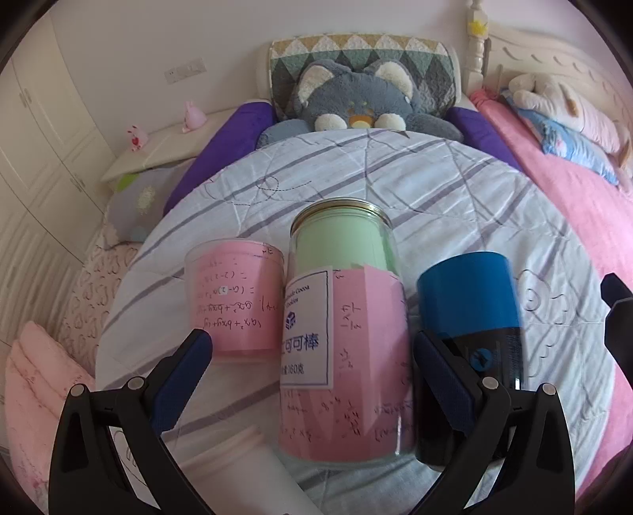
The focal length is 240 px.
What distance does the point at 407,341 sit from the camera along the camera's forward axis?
0.103 meters

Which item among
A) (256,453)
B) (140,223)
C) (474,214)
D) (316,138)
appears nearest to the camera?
(256,453)

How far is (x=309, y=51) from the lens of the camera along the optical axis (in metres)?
0.619

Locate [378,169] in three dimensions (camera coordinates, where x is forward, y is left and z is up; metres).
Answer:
(0.234, -0.070, 0.095)

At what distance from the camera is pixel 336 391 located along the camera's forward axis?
0.083 m

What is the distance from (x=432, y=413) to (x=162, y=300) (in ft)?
0.706

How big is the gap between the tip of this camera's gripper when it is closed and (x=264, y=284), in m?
0.034

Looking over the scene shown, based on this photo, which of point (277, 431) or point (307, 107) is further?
point (307, 107)

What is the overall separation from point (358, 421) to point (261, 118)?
83.9 cm

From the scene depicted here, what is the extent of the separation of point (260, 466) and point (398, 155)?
0.308 meters

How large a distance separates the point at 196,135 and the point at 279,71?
19.15 inches

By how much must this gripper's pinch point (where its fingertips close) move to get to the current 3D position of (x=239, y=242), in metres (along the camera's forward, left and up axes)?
(0.006, 0.041, 0.045)

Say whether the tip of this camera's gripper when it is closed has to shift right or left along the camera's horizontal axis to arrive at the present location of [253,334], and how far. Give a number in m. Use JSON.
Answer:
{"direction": "left", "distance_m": 0.030}

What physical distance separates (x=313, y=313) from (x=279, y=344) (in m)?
0.037

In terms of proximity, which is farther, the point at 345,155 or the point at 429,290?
the point at 345,155

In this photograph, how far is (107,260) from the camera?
33.67 inches

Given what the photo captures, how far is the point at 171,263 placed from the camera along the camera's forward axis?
0.207 metres

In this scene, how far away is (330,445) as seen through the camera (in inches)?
2.86

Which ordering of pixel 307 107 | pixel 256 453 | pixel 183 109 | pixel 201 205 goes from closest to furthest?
1. pixel 256 453
2. pixel 201 205
3. pixel 307 107
4. pixel 183 109

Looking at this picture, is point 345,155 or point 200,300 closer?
point 200,300

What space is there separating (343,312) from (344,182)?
16.4cm

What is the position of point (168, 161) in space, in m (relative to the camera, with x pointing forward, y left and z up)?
(0.874, 0.626, 0.435)

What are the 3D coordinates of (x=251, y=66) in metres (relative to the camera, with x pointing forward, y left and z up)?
(0.807, 0.267, 0.861)

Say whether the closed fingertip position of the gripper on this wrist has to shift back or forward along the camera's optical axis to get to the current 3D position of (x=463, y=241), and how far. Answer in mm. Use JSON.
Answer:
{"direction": "forward", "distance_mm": 45}

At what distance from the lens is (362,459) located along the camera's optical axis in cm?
6.8

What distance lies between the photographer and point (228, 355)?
0.115 metres

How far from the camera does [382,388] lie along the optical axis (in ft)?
0.273
